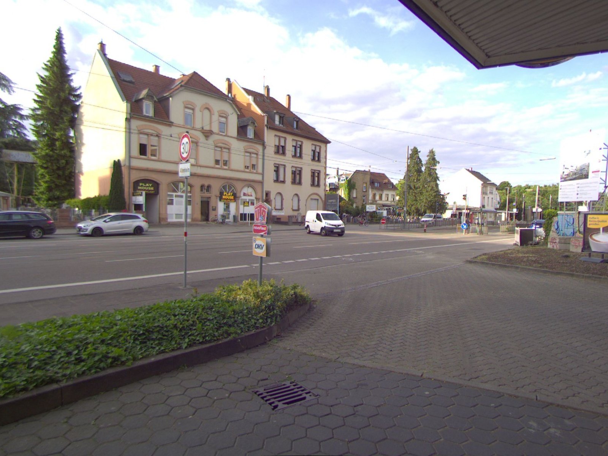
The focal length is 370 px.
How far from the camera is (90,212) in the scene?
31564mm

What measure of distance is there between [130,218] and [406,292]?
22.7 m

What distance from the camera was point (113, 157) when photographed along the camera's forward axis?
106ft

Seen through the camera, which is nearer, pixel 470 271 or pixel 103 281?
pixel 103 281

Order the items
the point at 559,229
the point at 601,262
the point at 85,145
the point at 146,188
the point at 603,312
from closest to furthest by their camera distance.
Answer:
the point at 603,312 < the point at 601,262 < the point at 559,229 < the point at 146,188 < the point at 85,145

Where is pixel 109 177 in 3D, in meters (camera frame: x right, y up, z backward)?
(-16.50, 4.10, -32.00)

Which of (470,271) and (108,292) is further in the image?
(470,271)

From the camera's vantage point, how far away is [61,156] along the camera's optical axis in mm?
40809

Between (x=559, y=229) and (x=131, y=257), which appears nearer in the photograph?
(x=131, y=257)

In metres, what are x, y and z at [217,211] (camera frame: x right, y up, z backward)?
(-9.31, 1.67, -40.40)

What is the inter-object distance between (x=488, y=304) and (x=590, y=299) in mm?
2040

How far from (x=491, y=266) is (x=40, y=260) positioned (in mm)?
14126

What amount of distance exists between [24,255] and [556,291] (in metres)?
15.3

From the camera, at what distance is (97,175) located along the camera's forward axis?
36.5 m

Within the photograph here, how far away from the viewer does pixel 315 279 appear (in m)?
9.75

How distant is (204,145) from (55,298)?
110 ft

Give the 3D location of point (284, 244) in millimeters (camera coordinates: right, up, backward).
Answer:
(-977, -767, -18709)

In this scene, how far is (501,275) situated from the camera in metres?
10.1

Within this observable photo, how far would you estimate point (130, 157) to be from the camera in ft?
109

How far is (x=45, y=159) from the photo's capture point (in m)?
39.3

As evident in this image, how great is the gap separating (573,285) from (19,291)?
12.0 m

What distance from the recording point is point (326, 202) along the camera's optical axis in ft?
174

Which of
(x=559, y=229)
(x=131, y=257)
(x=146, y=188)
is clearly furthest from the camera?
(x=146, y=188)
